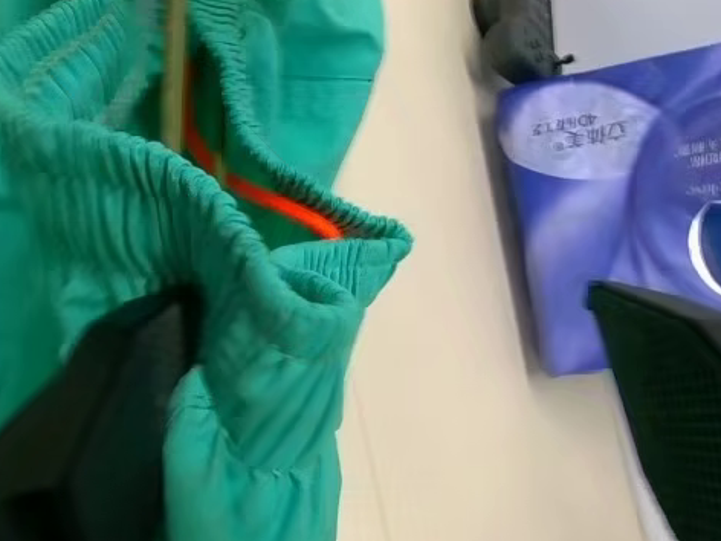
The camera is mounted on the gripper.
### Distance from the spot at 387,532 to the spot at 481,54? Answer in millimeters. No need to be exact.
427

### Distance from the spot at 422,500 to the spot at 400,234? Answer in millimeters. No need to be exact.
280

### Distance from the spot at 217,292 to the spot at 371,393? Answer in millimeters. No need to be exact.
267

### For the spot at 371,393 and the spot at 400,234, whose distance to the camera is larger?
spot at 371,393

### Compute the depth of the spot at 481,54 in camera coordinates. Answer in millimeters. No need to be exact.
562

